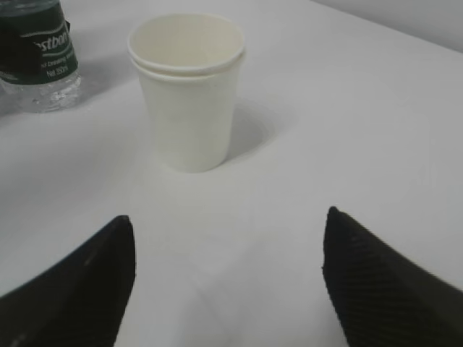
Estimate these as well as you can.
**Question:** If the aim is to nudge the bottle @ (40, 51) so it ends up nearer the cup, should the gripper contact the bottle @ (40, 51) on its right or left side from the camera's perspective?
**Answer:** left

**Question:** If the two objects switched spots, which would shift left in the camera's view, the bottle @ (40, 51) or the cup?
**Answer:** the cup

